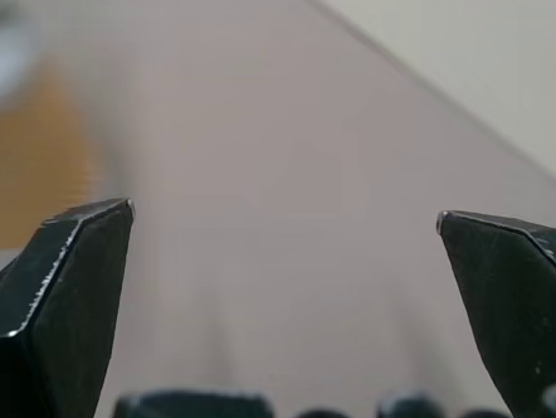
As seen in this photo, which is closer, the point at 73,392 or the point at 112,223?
the point at 73,392

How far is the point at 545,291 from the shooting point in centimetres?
7.3

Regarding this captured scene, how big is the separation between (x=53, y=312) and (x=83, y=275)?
10 mm

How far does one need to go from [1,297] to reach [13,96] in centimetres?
9.1

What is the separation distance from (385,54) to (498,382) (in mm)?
265

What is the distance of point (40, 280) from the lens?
0.205ft

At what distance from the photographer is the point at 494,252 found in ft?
0.280

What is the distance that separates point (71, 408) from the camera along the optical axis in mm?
66

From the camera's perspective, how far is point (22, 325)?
0.056m

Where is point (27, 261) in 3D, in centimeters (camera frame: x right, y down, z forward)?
(-3.4, 0.7, 6.5)

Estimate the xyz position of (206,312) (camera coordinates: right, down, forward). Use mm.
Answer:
(-28, 40, 194)

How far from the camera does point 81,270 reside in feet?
0.230

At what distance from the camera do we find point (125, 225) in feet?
0.314

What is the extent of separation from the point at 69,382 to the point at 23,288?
0.048ft

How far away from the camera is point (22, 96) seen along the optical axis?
0.134 m

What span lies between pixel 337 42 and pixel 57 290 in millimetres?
284

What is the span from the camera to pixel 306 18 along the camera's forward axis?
0.322m

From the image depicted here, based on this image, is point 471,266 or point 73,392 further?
point 471,266

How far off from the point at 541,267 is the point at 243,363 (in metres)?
0.132

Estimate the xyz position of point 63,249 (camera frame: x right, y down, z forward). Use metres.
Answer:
(-0.030, 0.006, 0.068)
